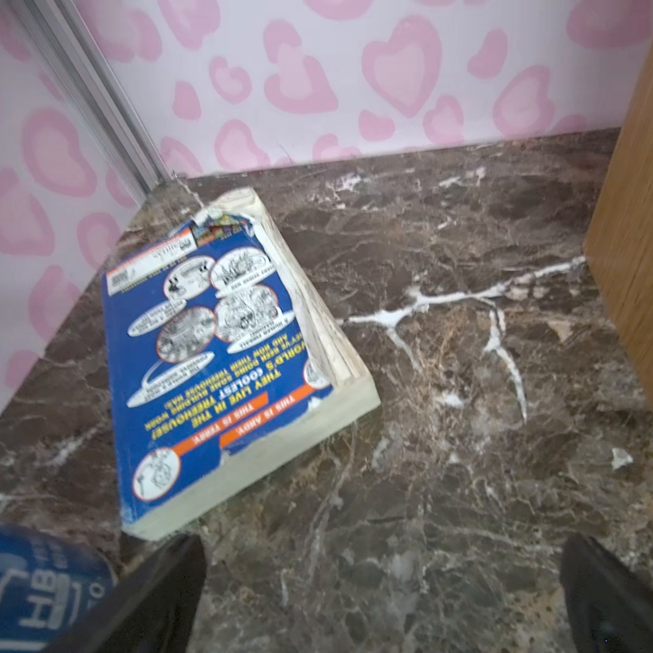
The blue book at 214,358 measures 12.5 cm across.
